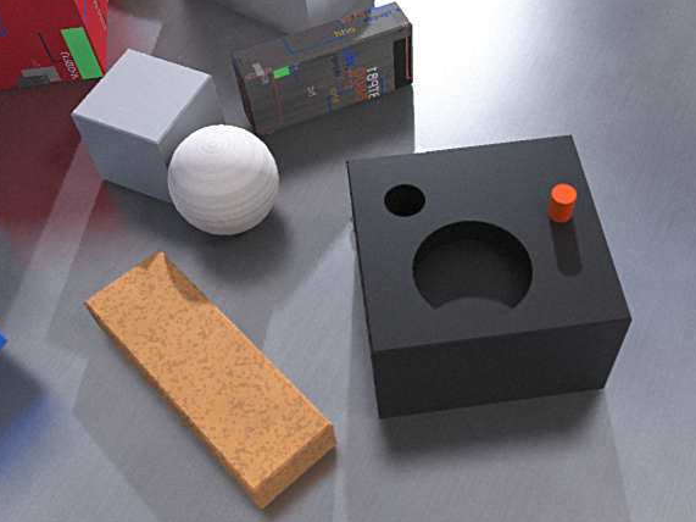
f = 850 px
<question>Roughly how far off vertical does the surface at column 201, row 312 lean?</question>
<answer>90 deg.</answer>
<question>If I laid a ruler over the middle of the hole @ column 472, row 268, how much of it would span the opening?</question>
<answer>36 millimetres.</answer>
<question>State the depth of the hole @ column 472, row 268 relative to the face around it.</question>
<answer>10 millimetres.</answer>
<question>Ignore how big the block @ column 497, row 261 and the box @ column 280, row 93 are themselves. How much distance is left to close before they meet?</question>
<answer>64 millimetres.</answer>
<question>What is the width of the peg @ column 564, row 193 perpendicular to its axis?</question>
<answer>7 millimetres.</answer>
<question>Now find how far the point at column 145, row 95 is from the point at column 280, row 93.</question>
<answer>52 millimetres.</answer>
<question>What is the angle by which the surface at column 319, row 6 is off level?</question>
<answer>90 deg.</answer>
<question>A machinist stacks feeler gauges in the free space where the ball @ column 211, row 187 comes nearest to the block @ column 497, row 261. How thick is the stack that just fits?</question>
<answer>29 millimetres.</answer>
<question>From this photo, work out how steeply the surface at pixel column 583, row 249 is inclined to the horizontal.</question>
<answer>0 deg.</answer>
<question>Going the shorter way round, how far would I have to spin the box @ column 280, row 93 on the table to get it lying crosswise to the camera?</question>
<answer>23 deg.</answer>
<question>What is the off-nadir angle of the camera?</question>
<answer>35 deg.</answer>
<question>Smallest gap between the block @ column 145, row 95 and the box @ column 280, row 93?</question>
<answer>11 millimetres.</answer>
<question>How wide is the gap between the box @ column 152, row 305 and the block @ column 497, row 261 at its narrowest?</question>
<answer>16 millimetres.</answer>
